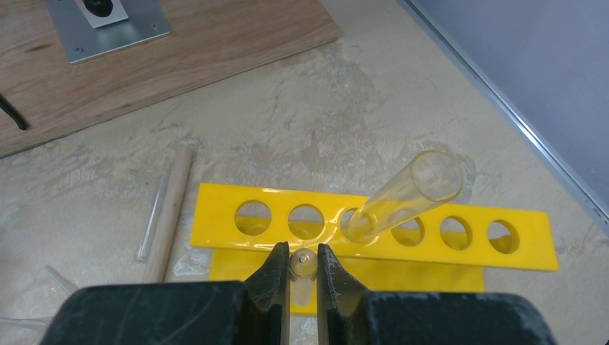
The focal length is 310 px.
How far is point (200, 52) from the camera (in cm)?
31.9
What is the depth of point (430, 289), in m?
0.257
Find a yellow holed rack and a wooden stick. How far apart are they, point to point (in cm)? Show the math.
Yellow holed rack: at (426, 259), depth ~ 18.7 cm
Wooden stick: at (180, 168), depth ~ 28.4 cm
Gap across the image ~ 19.7 cm
Depth gap = 28.4 - 18.7 = 9.7 cm
Total distance = sqrt(gap across the image**2 + depth gap**2) = sqrt(19.7**2 + 9.7**2) = 22.0 cm
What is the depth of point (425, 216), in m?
0.196
